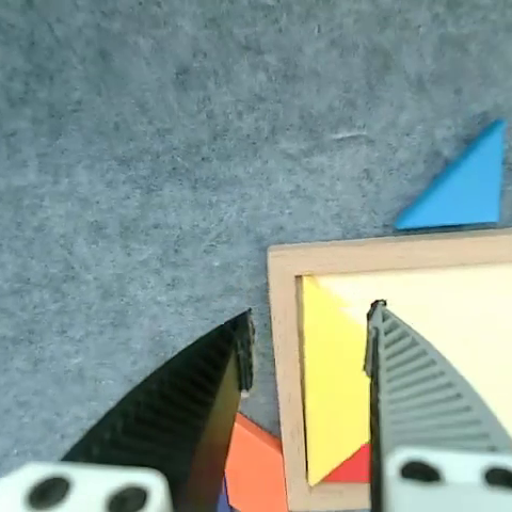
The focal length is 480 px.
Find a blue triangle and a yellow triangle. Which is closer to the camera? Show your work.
Blue triangle: at (463, 196), depth ≈ 16.3 cm
Yellow triangle: at (335, 381), depth ≈ 18.8 cm
Compare the depths: 16.3 < 18.8
Answer: blue triangle
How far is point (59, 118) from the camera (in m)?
0.165
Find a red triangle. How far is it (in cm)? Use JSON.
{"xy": [354, 469], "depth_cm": 20.2}
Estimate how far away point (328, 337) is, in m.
0.182
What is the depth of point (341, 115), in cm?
16.4
